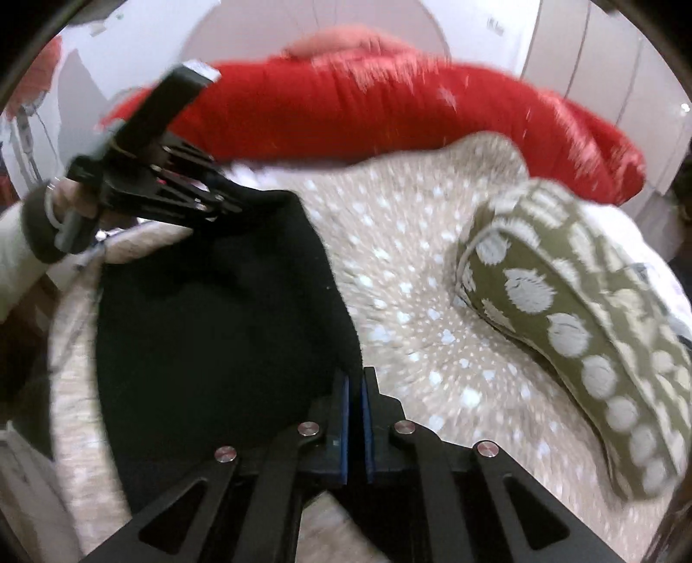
What is the distance between the surface at x=131, y=397 and the surface at x=495, y=158, measured point to point (cm)? A rough figure will do. Write numbers in words.
Answer:
Fifty-nine centimetres
The surface at x=131, y=397 and the surface at x=263, y=134: which one is nearer to the camera?
Answer:
The surface at x=131, y=397
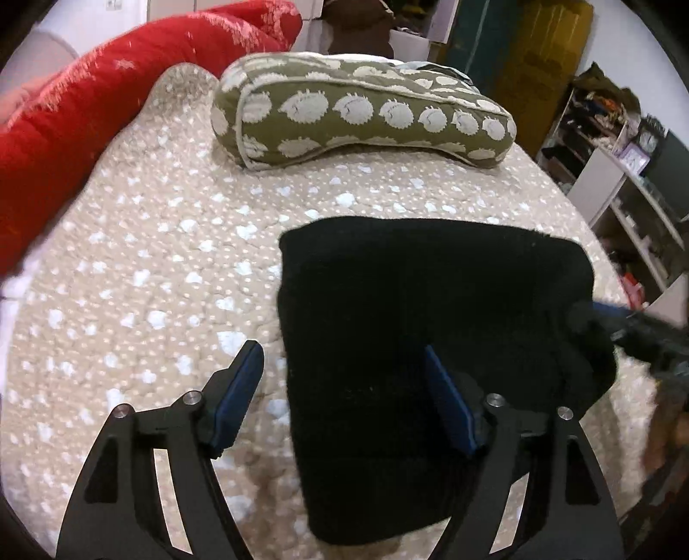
What is the distance between the surface at x=394, y=98 and the surface at x=160, y=280, measured point to point (cm)? A rough figure will do. Write numbers in words.
Answer:
Twenty-nine centimetres
The surface at x=297, y=499 and the surface at x=356, y=140: which one is nearer to the camera?
Answer:
The surface at x=297, y=499
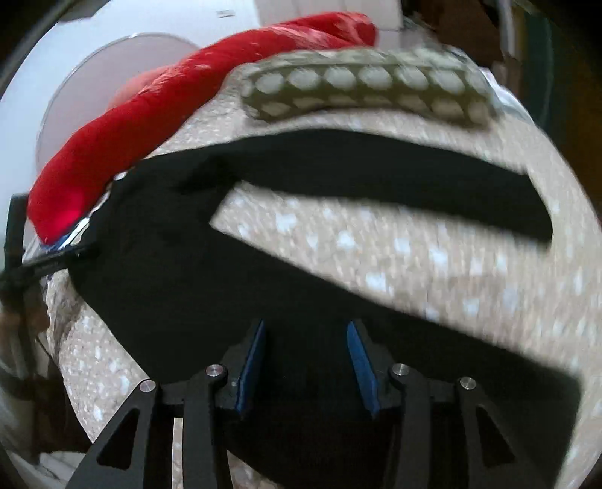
What is the distance between the surface at x=276, y=192 and the surface at x=126, y=169, measured point to point (cm)? A rough figure will do. Write numbers in words.
Answer:
Forty-nine centimetres
The surface at x=126, y=169 and the surface at x=476, y=184: which one is nearer to the camera?
Answer:
The surface at x=476, y=184
